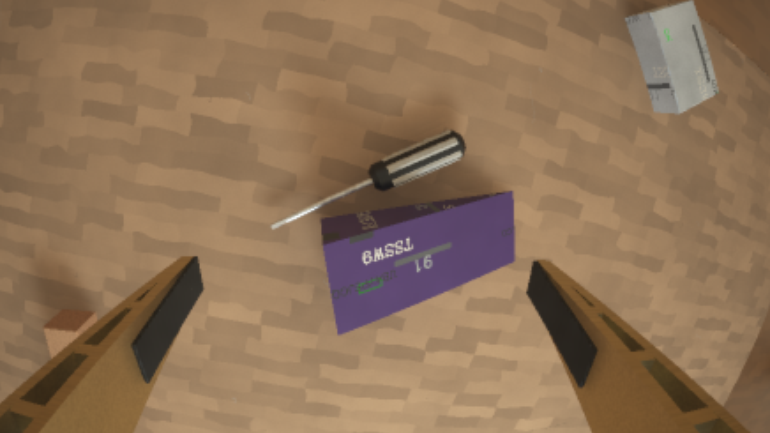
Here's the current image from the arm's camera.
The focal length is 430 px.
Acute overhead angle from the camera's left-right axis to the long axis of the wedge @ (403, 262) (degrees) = 7
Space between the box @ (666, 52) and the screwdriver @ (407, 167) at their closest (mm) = 163
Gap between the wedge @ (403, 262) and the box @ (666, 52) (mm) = 139
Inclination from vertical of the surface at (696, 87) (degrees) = 90
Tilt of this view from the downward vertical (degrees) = 16
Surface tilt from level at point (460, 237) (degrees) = 24
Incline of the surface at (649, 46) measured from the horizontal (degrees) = 90
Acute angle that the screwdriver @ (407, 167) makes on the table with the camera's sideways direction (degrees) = 23
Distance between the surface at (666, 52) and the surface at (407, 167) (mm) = 205
